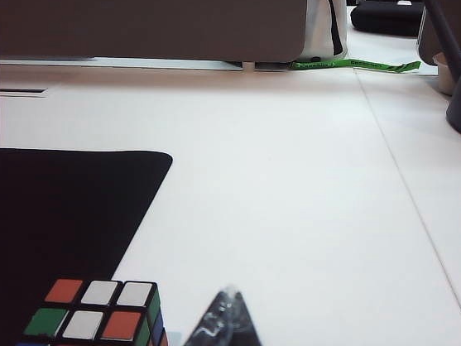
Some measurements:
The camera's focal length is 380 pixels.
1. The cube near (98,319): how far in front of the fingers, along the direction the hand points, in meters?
Approximately 0.052 m
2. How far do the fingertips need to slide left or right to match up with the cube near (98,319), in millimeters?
Left by 76 mm
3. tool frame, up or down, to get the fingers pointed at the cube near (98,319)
Down
